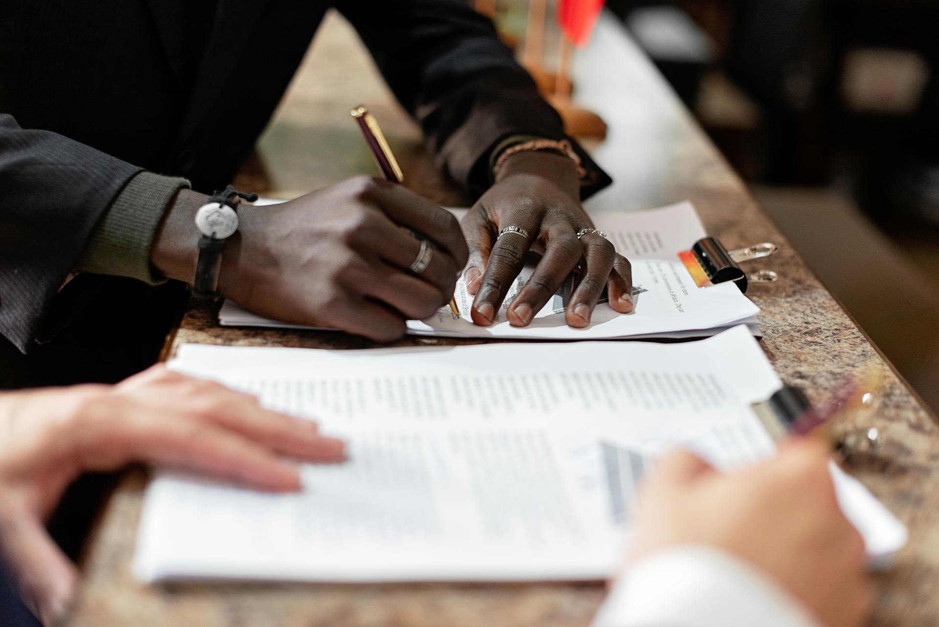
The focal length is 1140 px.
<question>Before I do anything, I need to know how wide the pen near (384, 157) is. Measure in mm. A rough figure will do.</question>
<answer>Approx. 9 mm.</answer>
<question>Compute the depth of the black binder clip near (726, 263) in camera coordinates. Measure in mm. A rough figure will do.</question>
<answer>Approx. 617 mm.</answer>
